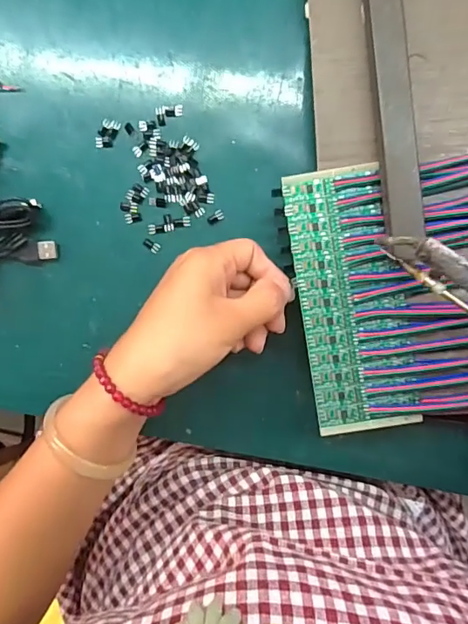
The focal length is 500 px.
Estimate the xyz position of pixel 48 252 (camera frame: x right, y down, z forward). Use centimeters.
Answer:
(-13.3, -4.3, 35.0)

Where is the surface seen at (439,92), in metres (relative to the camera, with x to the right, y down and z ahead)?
(0.127, -0.136, 0.304)

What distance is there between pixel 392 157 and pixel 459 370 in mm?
139

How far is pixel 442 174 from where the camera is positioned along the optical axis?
1.009 ft

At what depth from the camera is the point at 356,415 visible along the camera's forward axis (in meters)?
0.322

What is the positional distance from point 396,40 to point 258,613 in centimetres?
31.2

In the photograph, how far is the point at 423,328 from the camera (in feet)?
1.033

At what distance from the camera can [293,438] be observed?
374 mm

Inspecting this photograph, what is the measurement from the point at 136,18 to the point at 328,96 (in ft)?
0.492

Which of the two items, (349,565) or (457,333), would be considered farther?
(457,333)

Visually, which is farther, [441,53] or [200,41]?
[200,41]

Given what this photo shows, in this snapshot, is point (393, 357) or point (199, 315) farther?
point (393, 357)

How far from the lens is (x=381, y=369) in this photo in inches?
12.58

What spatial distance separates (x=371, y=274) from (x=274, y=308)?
0.229ft

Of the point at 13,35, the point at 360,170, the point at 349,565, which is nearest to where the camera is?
the point at 349,565

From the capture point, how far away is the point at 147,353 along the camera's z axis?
10.72 inches

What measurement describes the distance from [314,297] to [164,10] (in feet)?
0.742

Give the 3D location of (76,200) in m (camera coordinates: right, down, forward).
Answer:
(-0.114, -0.081, 0.353)

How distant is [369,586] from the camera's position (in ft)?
0.849

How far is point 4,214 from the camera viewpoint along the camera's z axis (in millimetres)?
341

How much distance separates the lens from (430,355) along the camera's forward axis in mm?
318

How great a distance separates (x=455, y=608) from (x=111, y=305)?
269 mm

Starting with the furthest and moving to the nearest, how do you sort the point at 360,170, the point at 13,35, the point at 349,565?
the point at 13,35 > the point at 360,170 > the point at 349,565
